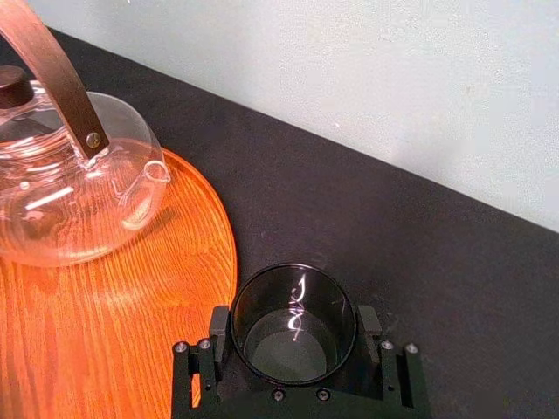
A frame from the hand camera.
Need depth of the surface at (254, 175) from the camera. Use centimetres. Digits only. 32.4
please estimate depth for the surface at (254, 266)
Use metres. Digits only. 0.261
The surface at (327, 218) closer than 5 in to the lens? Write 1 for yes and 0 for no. 0
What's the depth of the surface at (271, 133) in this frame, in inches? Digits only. 14.4
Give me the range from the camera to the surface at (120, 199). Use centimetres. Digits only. 23.0
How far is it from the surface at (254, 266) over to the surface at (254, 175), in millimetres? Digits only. 99
